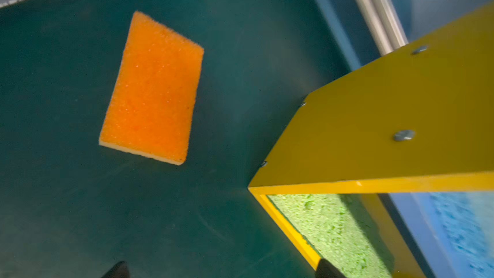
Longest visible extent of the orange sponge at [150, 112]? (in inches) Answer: About 4.5 in.
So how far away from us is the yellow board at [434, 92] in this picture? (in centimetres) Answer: 14.1 cm.
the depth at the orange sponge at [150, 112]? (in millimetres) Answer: That's 167 mm.
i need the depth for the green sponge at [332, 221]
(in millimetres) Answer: Roughly 253 mm.
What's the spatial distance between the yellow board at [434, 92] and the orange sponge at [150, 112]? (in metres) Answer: Around 0.218 m.
